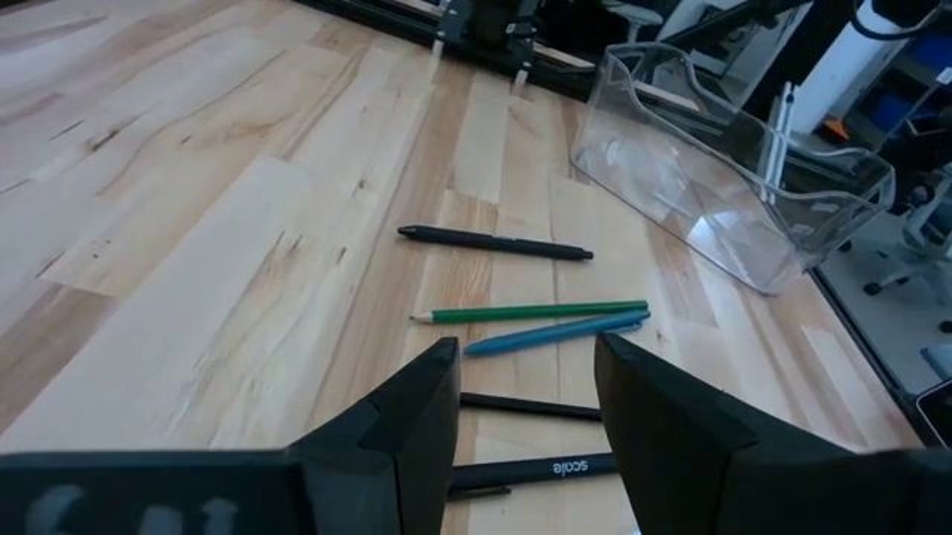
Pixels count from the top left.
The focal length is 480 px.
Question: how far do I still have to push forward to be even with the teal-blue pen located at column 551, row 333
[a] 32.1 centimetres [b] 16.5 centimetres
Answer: b

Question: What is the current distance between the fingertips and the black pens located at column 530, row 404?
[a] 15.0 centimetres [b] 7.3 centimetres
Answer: a

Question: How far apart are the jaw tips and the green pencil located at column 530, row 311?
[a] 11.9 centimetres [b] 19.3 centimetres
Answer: b

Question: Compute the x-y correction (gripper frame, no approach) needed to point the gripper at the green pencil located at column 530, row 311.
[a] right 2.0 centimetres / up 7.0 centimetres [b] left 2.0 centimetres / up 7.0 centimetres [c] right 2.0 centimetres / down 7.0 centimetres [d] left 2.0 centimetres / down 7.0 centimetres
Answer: c

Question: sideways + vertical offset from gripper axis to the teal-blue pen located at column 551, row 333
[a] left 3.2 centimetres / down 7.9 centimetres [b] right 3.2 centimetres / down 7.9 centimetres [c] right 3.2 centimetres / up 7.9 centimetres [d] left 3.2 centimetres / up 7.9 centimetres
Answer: b

